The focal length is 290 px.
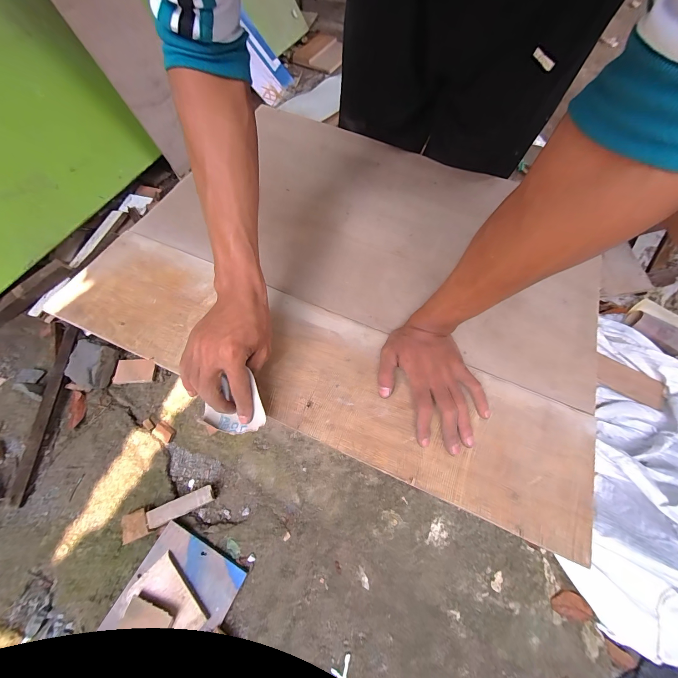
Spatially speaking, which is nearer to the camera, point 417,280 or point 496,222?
point 496,222

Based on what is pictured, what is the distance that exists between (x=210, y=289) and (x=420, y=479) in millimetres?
383

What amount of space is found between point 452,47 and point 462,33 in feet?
0.062

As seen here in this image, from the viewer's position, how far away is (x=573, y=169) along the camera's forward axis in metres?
0.172

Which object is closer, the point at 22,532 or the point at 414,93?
the point at 414,93

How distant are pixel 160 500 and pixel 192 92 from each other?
3.028 ft

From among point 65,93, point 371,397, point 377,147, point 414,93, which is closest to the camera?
point 371,397

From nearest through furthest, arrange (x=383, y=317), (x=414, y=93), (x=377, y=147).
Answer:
(x=383, y=317)
(x=414, y=93)
(x=377, y=147)

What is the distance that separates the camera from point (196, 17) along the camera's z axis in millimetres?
234

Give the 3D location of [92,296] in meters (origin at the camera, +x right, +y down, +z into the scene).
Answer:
(-0.357, -0.061, 0.416)

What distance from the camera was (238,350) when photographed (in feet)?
0.943

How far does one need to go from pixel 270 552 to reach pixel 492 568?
577 mm

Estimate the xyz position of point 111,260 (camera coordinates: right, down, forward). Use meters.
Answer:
(-0.354, -0.122, 0.447)

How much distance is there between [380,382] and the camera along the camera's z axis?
1.182ft

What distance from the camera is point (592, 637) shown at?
2.292 feet

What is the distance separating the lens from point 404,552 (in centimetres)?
75.7

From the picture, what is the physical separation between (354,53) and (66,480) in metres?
1.217

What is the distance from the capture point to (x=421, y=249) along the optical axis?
497 millimetres

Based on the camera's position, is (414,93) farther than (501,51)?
Yes

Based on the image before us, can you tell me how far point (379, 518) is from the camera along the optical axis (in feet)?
2.582

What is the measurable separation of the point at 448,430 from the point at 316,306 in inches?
9.49

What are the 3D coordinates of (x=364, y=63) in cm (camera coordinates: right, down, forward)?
(4.2, -45.6, 47.5)

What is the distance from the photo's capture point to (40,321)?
99.5 cm
